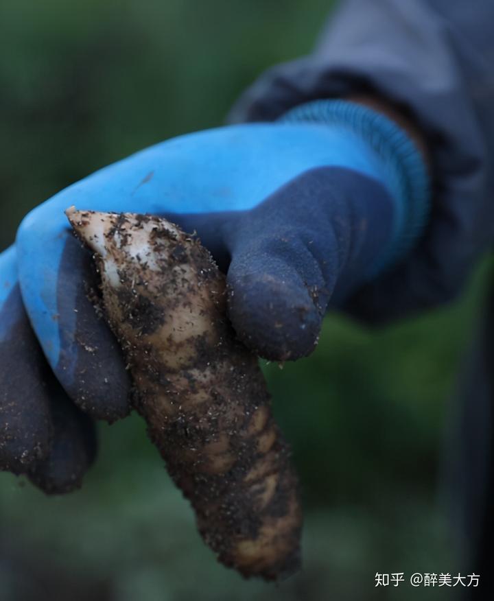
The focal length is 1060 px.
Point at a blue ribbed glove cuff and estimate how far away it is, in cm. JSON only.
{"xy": [393, 164], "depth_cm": 38.2}
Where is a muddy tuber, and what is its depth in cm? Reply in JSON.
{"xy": [198, 388], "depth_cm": 27.7}
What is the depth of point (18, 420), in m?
0.28
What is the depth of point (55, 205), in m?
0.29
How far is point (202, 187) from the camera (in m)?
0.32
